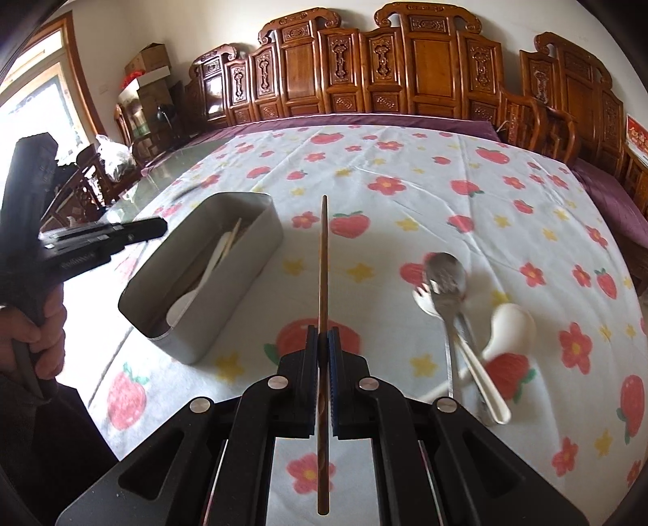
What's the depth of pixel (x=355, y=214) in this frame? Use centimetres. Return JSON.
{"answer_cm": 31.5}

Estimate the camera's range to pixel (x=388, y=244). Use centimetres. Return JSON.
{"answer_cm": 27.0}

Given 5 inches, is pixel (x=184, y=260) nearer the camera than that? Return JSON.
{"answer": false}

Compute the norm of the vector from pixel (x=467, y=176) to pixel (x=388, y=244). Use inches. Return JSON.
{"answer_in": 8.8}

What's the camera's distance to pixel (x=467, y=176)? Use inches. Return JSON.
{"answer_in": 13.5}

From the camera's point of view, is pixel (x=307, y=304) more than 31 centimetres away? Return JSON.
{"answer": false}

